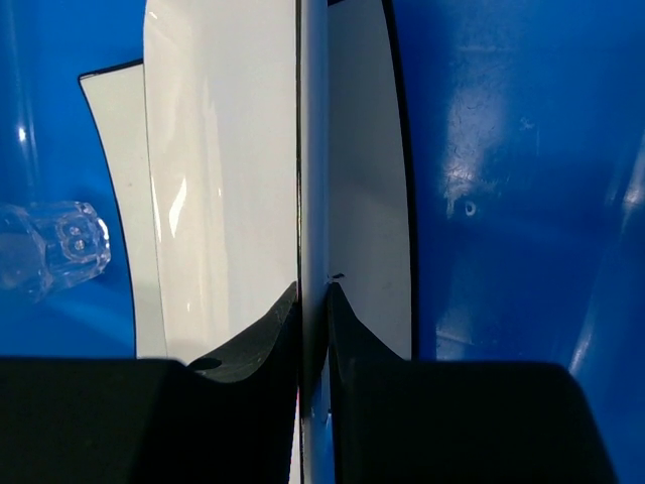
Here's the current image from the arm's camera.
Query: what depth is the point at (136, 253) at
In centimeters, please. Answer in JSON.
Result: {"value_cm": 27.8}
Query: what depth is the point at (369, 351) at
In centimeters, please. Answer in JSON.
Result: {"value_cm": 8.5}
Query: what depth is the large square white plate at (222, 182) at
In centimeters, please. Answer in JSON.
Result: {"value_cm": 20.1}
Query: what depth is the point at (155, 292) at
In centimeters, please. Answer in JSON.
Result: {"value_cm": 27.7}
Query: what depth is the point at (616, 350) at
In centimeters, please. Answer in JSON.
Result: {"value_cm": 17.0}
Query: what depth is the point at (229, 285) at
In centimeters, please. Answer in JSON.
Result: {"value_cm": 21.4}
